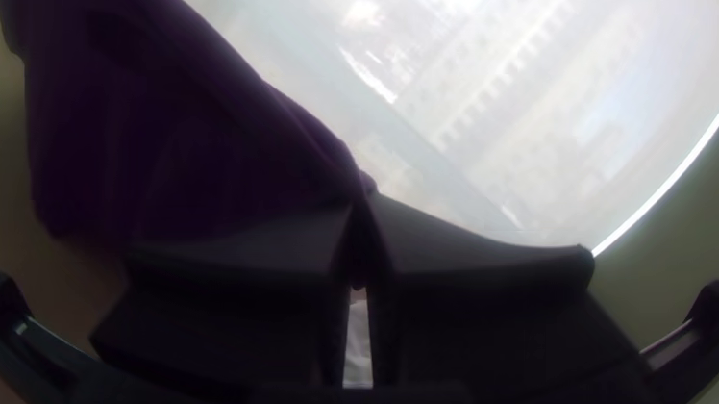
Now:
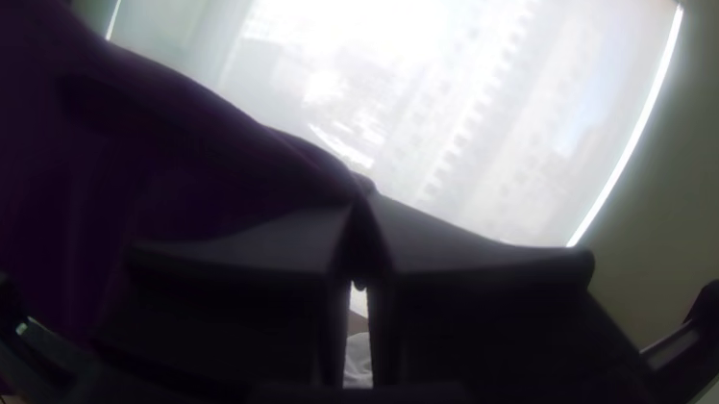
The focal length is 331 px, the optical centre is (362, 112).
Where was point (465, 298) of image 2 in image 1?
on the gripper
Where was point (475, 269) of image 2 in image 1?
on the gripper
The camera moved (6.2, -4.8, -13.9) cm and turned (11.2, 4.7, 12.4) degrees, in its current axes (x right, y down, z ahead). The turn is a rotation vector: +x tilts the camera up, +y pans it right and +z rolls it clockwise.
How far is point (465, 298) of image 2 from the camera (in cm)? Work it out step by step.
Same point in image 1: it moves with the camera, so can't triangulate
Estimated depth ≈ 3.7 cm
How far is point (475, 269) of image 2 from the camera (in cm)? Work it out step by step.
Same point in image 1: it moves with the camera, so can't triangulate
Estimated depth ≈ 3.6 cm
